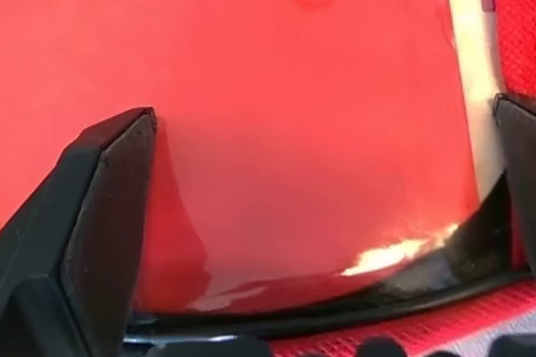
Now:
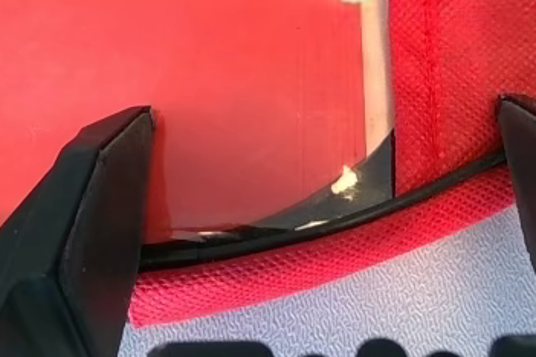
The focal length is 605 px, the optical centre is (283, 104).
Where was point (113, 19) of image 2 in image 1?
[207, 69]
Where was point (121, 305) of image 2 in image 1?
on the gripper
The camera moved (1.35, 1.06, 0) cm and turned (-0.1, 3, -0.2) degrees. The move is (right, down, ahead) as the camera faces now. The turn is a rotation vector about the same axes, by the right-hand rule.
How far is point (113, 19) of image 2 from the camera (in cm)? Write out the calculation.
Match in image 1: (207, 69)
Lens distortion: small
Corrected for the turn = (207, 69) rotated by (0.1, -3, 0.2) degrees = (175, 67)
Disparity in x = 175 - 113 = 62 px
Pixels from centre = 175 - 283 = -108 px
Depth = (focal length * move right - pixels from centre * move ahead) / disparity = (605 * 1.35 - (-108) * 0) / 62 = (816.75 - 0) / 62 = 816.75 / 62 = 13.2 cm
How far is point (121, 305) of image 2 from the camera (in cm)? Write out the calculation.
Match in image 1: it moves with the camera, so can't triangulate
Depth by eye: about 9.6 cm
